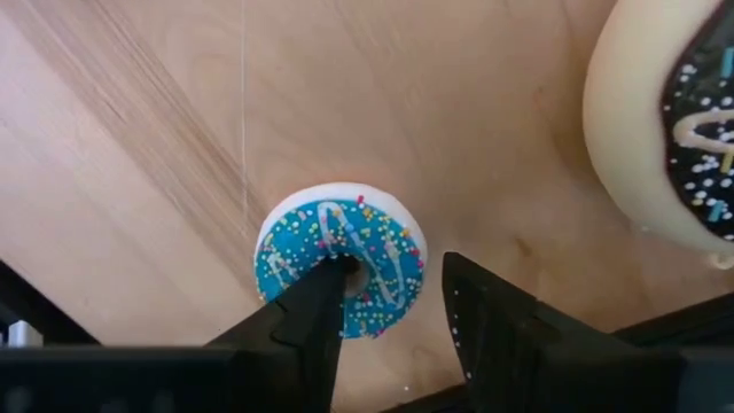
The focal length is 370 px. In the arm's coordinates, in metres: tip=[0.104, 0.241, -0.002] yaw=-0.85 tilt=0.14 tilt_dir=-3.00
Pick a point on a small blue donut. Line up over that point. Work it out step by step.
Small blue donut: pixel (385, 250)
Where the gripper would land: (400, 269)
Offset right in the image ≈ -0.004 m
Offset up in the image ≈ 0.013 m
Image right, in the arm's axes = (cos(yaw), sin(yaw)) = (cos(-0.85), sin(-0.85)) = (0.660, -0.751)
Image up, in the arm's axes = (-sin(yaw), cos(yaw)) = (0.751, 0.660)
Move = offset right * image right + offset up * image up = -0.004 * (0.660, -0.751) + 0.013 * (0.751, 0.660) = (0.007, 0.012) m
Target = tip + move = (0.104, 0.241) + (0.007, 0.012) = (0.111, 0.253) m
Length of the move = sqrt(0.007^2 + 0.012^2) = 0.014 m
Lined up to begin with (within 0.02 m)? 0.014 < 0.02, so yes
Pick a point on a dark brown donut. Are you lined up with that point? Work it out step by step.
Dark brown donut: pixel (671, 119)
Where the gripper would land: (400, 269)
Offset right in the image ≈ 0.049 m
Offset up in the image ≈ 0.049 m
Image right, in the arm's axes = (cos(yaw), sin(yaw)) = (cos(-0.85), sin(-0.85)) = (0.660, -0.751)
Image up, in the arm's axes = (-sin(yaw), cos(yaw)) = (0.751, 0.660)
Move = offset right * image right + offset up * image up = 0.049 * (0.660, -0.751) + 0.049 * (0.751, 0.660) = (0.069, -0.004) m
Target = tip + move = (0.104, 0.241) + (0.069, -0.004) = (0.173, 0.237) m
Length of the move = sqrt(0.069^2 + (-0.004)^2) = 0.069 m
Lined up (within 0.02 m)? 0.069 >= 0.02, so no
